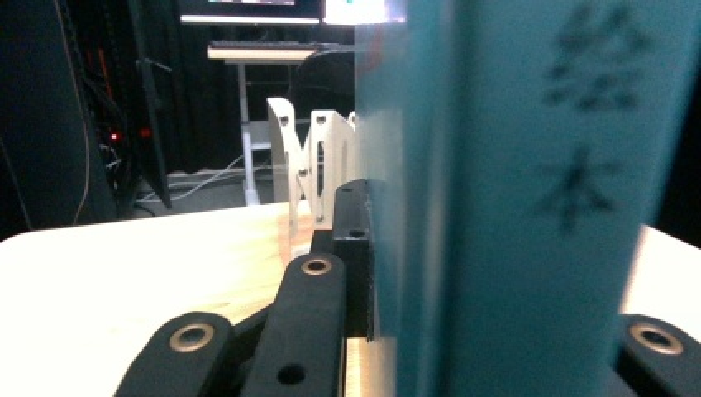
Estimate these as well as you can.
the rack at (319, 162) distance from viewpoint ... 39.1 cm.
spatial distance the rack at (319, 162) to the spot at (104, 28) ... 171.4 cm.
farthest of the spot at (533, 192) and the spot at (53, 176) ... The spot at (53, 176).
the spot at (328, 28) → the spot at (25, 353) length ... 170.7 cm.
